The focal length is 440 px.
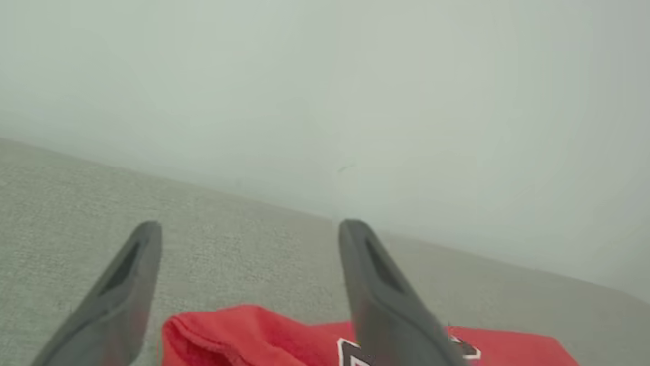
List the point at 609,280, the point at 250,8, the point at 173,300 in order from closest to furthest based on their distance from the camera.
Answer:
1. the point at 173,300
2. the point at 250,8
3. the point at 609,280

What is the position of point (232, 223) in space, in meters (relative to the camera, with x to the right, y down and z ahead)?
(-0.076, 0.033, 0.357)

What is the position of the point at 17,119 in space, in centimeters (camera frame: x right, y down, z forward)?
(-34.5, -7.5, 45.0)

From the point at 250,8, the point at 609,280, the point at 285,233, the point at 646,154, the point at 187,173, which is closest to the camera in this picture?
the point at 285,233

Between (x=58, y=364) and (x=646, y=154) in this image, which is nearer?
(x=58, y=364)

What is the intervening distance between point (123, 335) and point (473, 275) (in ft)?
1.580

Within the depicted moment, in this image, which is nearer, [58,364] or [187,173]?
[58,364]

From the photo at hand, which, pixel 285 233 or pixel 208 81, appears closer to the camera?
pixel 285 233

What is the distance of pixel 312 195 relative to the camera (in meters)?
0.590

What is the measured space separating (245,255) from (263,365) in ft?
0.444

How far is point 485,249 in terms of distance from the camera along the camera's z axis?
70.1cm

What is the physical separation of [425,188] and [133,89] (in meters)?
0.394

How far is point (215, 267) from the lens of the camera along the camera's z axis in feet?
0.960

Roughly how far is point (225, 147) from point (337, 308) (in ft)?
0.924

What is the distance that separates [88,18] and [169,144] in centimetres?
15.8

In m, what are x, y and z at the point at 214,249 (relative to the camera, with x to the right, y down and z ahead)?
(-0.080, 0.049, 0.311)

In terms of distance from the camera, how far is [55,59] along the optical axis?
433 mm

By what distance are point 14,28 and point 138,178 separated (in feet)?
0.753

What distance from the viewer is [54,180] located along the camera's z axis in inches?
11.72

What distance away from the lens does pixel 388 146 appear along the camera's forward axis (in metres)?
0.577

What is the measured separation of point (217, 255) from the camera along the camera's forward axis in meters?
0.307

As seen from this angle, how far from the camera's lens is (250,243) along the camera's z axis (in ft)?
1.125

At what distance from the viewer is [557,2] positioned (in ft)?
1.743
